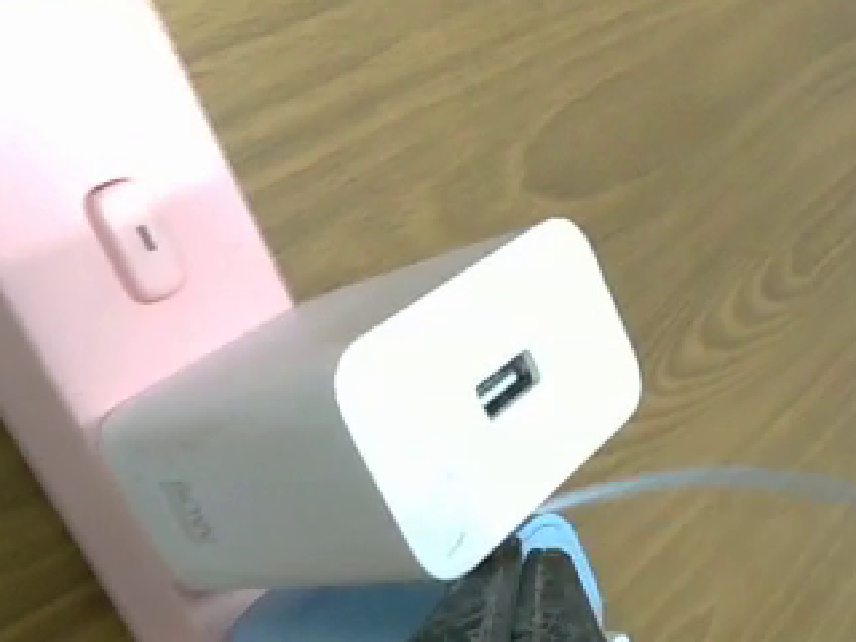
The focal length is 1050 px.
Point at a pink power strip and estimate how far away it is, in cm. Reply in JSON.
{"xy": [22, 129], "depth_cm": 14.2}
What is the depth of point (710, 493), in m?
0.325
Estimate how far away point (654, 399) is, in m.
0.303
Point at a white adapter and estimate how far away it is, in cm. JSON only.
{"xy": [373, 437], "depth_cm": 12.1}
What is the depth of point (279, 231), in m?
0.208
